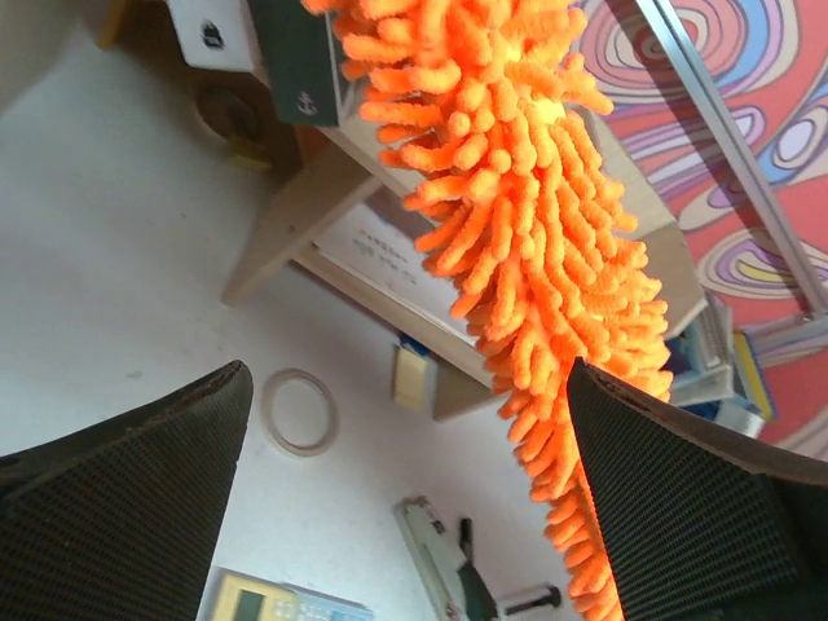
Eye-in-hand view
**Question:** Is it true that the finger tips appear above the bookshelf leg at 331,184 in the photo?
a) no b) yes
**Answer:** a

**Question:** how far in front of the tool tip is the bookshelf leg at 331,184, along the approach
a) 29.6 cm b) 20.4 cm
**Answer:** a

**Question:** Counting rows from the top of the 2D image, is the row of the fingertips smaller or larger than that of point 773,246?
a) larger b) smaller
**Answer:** a

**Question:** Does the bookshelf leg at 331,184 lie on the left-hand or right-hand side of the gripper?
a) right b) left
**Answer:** b

